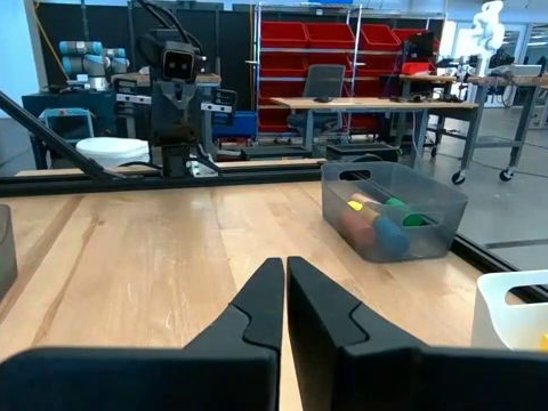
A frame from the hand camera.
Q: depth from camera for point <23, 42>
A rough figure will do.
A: The camera is 3.7m from point <23, 42>.
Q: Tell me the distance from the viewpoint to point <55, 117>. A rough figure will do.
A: About 2.5m.
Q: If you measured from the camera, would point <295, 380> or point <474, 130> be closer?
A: Going with point <295, 380>.
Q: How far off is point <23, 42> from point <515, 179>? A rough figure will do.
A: The distance is about 5.3m.
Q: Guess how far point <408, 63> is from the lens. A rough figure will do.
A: Roughly 4.2m from the viewpoint.
